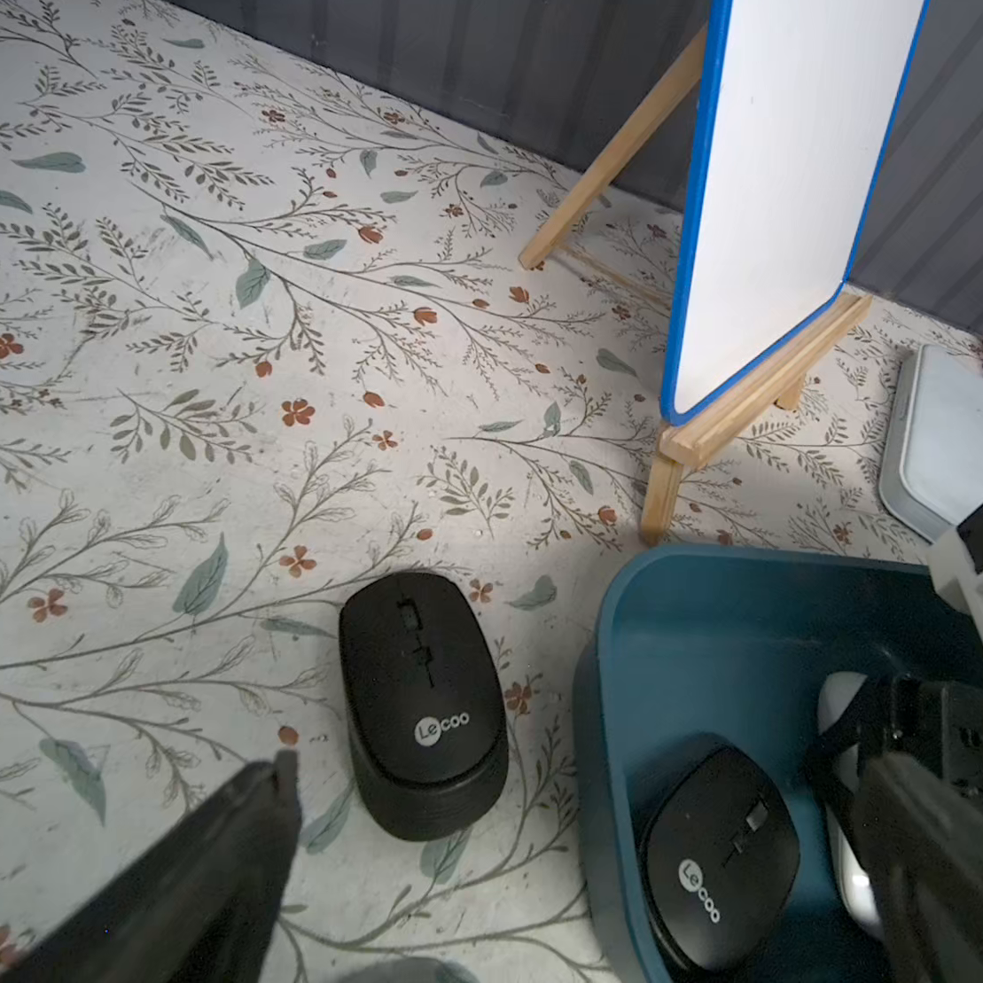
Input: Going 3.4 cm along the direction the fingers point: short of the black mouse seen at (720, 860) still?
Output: Yes.
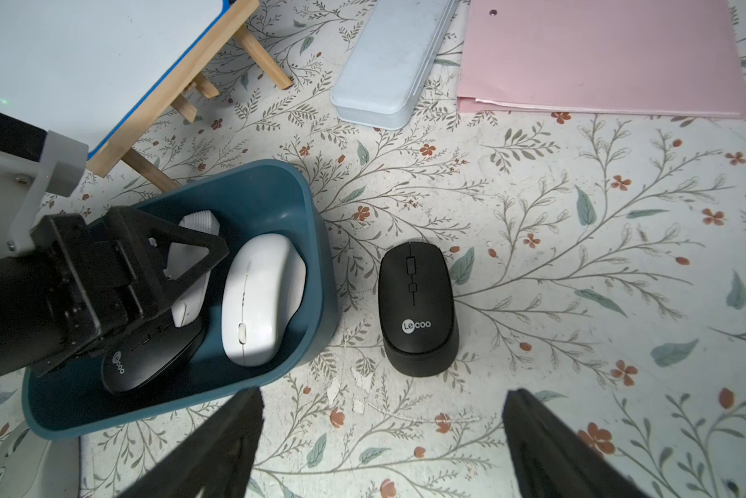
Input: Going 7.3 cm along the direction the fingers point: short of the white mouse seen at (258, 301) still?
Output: Yes.
